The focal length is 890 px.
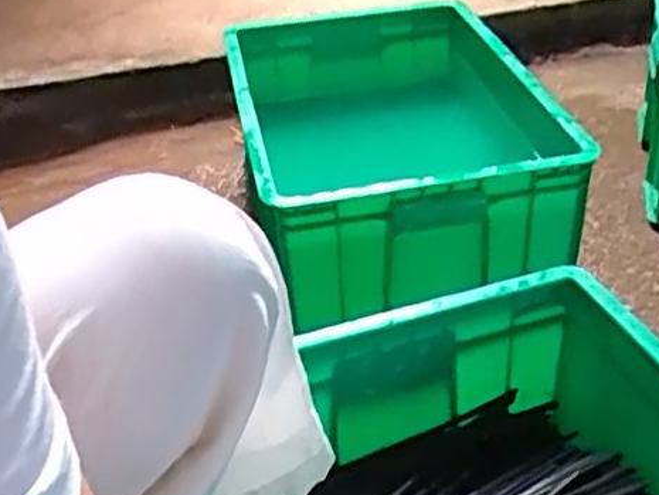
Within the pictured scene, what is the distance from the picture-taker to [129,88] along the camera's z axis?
5.241 ft

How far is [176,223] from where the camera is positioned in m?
0.410

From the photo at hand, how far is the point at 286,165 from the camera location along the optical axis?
1329 millimetres

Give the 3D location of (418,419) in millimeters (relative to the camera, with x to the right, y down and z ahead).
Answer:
(78, 150, 776)

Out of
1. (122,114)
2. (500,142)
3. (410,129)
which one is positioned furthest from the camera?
(122,114)

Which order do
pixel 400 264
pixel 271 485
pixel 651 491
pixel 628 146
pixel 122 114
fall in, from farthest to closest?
pixel 122 114 > pixel 628 146 > pixel 400 264 > pixel 651 491 > pixel 271 485

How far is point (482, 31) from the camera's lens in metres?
1.216

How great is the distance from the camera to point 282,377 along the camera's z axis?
0.505 metres

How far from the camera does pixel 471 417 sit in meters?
0.812

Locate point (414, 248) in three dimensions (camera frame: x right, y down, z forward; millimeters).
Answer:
(90, 2, 947)

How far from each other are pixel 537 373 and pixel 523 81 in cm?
43.7

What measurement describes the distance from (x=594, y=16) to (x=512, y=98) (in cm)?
75.7

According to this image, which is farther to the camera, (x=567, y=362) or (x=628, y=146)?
(x=628, y=146)

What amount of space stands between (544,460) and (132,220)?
1.577 ft

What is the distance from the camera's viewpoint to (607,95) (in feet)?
4.961

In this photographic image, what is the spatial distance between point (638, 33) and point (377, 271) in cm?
96.9

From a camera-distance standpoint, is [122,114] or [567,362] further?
[122,114]

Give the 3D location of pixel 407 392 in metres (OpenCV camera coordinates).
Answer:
(0.067, 0.123, 0.761)

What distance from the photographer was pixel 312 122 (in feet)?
4.331

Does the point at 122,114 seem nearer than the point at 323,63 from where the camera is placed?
No

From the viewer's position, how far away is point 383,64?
129.9cm

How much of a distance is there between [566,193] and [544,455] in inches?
11.70

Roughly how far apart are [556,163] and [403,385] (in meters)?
0.314
